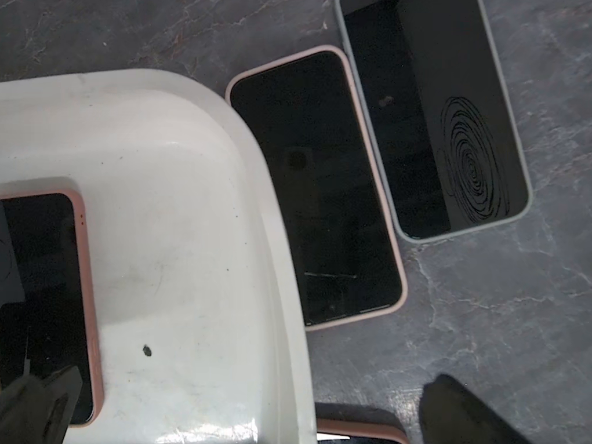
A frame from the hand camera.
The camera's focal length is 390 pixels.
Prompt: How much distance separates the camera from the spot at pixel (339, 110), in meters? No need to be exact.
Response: 0.23

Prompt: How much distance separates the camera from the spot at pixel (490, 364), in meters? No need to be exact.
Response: 0.26

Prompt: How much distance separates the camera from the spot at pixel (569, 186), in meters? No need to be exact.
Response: 0.25

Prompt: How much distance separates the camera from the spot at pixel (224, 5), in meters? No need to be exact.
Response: 0.23

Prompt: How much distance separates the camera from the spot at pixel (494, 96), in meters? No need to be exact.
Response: 0.23

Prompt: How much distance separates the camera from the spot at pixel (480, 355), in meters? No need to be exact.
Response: 0.26

